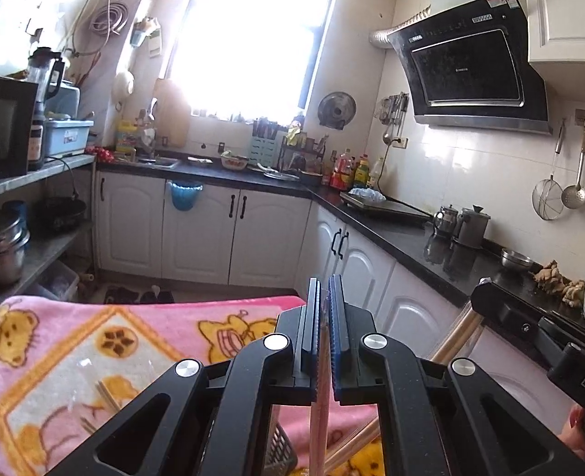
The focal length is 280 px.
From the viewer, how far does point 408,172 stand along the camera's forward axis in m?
1.625

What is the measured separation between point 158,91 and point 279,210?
120.1 centimetres

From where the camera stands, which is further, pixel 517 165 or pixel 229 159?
pixel 229 159

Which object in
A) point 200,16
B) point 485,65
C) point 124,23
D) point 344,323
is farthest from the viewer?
point 200,16

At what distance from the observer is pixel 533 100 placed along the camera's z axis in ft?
2.228

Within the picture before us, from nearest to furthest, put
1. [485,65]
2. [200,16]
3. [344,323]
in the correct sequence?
[344,323], [485,65], [200,16]

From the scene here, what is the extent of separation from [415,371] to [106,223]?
1.677m

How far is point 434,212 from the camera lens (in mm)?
1393

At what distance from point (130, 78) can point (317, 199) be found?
1.443 metres

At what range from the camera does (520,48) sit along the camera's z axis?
23.58 inches

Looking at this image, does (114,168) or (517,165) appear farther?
(114,168)

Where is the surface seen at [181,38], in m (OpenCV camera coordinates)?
(-0.881, -1.461, 1.607)

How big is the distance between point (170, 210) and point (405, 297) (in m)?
1.215

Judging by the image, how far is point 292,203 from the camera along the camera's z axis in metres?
1.574

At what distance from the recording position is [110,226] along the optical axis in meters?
1.352

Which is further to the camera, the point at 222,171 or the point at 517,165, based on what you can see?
the point at 222,171

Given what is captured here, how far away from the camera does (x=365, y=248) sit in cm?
105.1

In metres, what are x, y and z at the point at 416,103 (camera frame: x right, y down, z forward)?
(0.713, -0.782, 1.398)

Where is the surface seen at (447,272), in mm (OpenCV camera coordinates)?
(425, 100, 694)

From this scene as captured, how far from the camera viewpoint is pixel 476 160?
1.119 m

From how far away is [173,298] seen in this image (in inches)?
59.40

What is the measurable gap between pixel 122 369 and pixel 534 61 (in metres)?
1.348

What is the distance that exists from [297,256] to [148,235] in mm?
882
